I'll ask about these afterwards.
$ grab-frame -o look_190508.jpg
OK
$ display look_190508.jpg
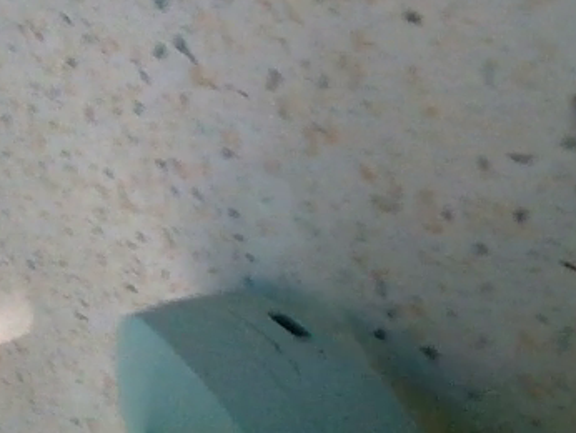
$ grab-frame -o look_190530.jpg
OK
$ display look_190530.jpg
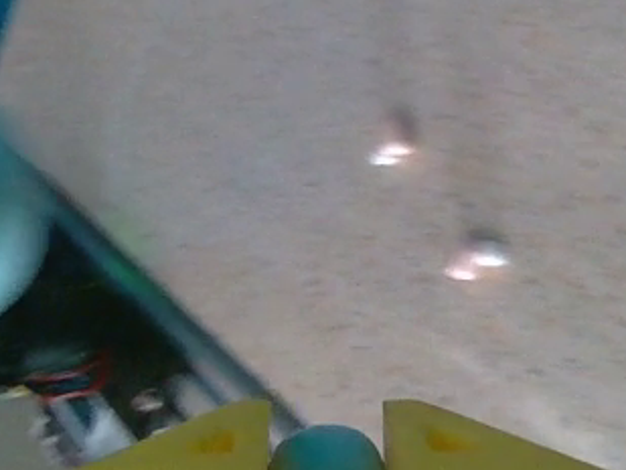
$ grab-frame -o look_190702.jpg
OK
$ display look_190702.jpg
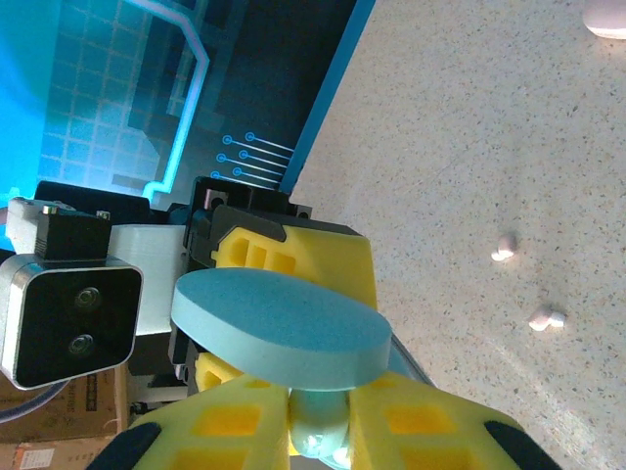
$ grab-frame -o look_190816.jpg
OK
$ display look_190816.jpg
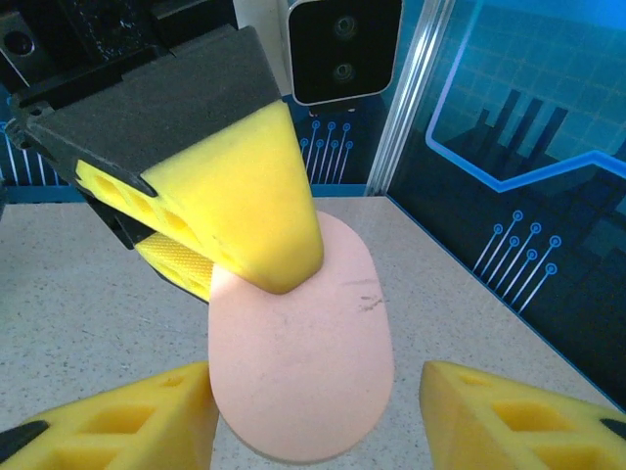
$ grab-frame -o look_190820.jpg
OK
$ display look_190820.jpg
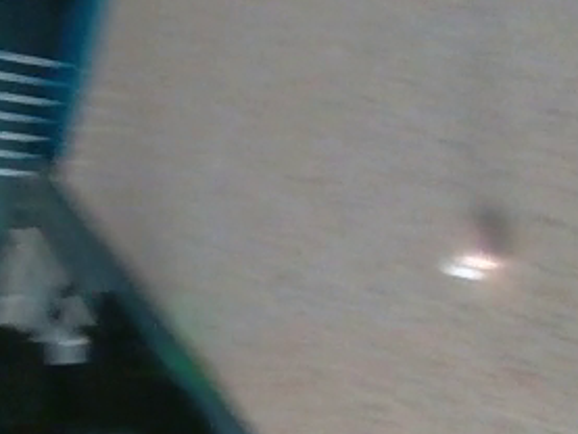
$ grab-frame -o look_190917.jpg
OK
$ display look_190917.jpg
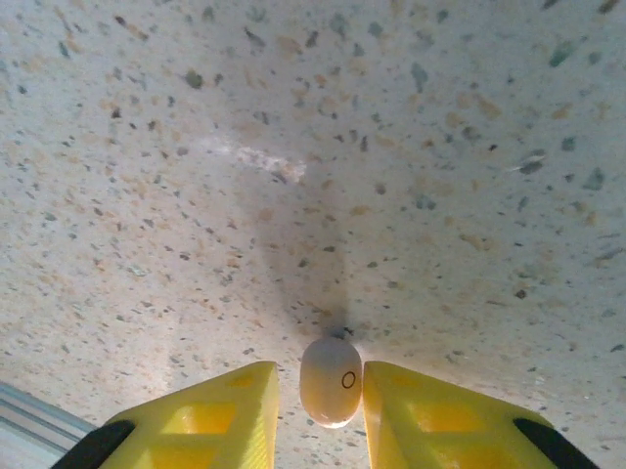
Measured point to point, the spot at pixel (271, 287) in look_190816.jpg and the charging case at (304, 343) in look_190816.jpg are 1.4 cm apart.
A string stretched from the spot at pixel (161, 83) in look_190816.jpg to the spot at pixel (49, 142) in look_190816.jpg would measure 3.0 cm.
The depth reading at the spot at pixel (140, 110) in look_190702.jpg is 62.6 cm.
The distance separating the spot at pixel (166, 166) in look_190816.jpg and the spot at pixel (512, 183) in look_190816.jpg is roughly 67.8 cm.
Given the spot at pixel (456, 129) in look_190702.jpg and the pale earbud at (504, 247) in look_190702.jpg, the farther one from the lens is the spot at pixel (456, 129) in look_190702.jpg.
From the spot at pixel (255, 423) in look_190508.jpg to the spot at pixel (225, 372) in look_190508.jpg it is 0.8 cm.
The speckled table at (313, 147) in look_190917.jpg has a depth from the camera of 7.3 cm.
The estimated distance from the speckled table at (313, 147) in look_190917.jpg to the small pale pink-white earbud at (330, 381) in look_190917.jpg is 5.4 cm.
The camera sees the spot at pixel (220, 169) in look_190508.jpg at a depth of 11.1 cm.
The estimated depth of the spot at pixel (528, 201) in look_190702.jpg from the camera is 35.8 cm.
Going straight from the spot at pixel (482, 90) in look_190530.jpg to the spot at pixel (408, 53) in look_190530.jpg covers 4.9 cm.
